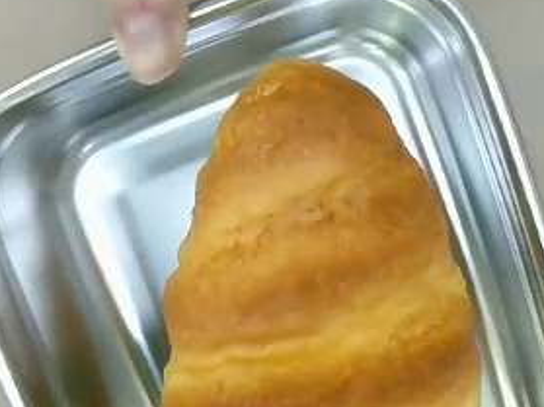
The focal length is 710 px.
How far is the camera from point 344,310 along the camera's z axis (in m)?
0.099

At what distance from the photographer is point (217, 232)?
0.106 meters

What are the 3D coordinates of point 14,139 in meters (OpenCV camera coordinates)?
(-0.060, -0.016, 0.158)

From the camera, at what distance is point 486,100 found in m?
0.139

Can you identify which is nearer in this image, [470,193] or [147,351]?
[470,193]

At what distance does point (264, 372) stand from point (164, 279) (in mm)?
109

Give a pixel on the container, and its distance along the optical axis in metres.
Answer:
(41, 156), 0.176 metres

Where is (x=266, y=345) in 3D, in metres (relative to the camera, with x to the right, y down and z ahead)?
(-0.001, 0.020, 0.100)

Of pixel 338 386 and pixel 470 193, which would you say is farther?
pixel 470 193

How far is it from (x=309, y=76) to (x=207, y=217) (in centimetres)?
2.7

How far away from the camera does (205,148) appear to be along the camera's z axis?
0.194m

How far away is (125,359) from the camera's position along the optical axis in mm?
203

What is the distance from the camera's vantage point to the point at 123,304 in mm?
204

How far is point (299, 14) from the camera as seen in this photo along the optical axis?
0.151 metres

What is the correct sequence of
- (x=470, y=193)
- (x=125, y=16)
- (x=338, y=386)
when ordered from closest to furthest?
(x=338, y=386), (x=125, y=16), (x=470, y=193)

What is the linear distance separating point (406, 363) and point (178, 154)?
0.372 ft

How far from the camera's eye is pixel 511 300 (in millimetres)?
182

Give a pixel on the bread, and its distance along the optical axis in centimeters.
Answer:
(322, 370), 9.7 centimeters
